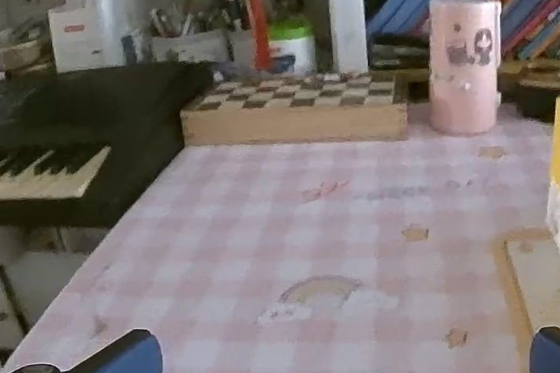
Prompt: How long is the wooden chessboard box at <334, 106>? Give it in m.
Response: 0.285 m

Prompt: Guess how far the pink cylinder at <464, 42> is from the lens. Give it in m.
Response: 0.664 m

